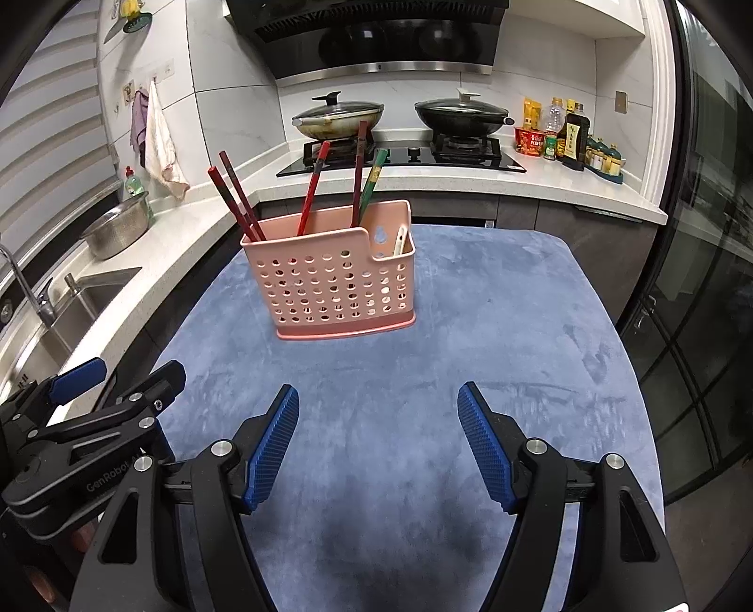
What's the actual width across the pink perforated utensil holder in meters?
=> 0.180 m.
